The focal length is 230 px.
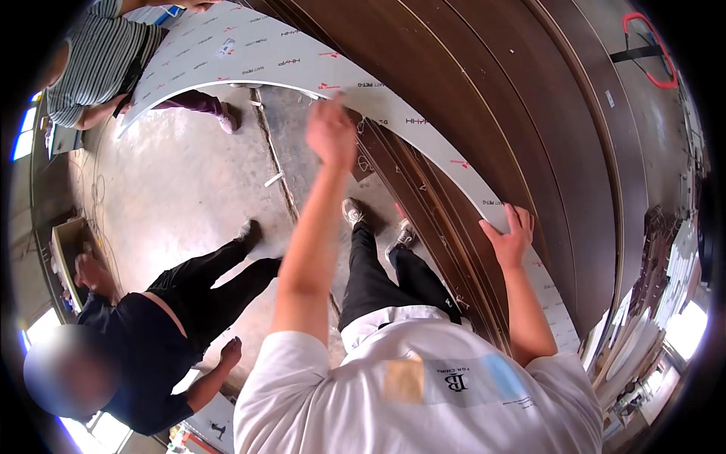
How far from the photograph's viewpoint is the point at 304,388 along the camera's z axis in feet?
0.68

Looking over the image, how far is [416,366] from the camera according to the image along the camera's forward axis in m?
0.26

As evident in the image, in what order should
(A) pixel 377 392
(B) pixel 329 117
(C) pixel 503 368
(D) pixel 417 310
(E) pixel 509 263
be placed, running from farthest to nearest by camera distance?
1. (D) pixel 417 310
2. (E) pixel 509 263
3. (B) pixel 329 117
4. (C) pixel 503 368
5. (A) pixel 377 392

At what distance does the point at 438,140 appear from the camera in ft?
1.39

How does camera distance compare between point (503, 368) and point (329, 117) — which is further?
point (329, 117)

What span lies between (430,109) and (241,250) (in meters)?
1.40

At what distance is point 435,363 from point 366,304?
1.175ft

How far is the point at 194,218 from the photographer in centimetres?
137.8

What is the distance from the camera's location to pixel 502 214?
45.0 cm

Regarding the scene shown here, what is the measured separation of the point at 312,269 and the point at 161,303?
607mm

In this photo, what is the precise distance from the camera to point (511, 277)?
43.0cm

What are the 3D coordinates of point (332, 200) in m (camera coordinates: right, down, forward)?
(-0.055, -0.054, 0.409)

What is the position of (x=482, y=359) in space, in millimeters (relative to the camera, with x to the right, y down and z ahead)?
(176, 192, 272)

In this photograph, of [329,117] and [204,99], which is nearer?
[329,117]

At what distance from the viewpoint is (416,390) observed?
0.21 metres

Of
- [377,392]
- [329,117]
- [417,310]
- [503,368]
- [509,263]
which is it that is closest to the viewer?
[377,392]

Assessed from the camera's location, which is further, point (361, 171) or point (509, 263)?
point (361, 171)

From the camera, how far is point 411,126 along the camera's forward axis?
418 mm

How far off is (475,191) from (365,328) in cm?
42.6

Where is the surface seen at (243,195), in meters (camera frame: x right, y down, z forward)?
(-0.808, -0.233, 1.409)

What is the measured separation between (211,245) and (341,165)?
1.55m

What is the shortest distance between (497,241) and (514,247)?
4.2 centimetres

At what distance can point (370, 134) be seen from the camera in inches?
20.40
